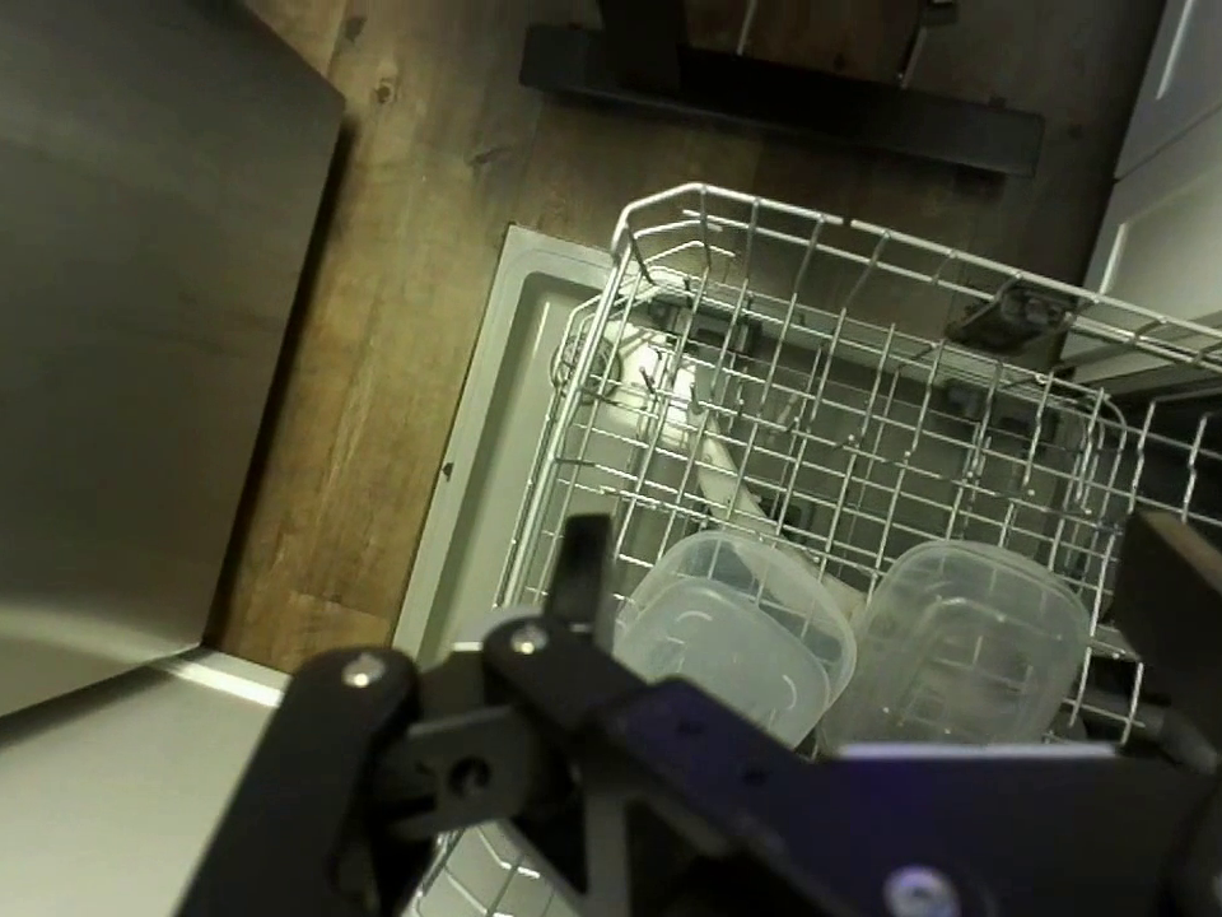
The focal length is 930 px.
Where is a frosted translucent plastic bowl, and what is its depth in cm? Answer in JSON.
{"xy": [973, 625], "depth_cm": 62.3}
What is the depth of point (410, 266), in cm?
129.8
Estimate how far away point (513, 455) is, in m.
1.10
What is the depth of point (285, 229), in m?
1.18
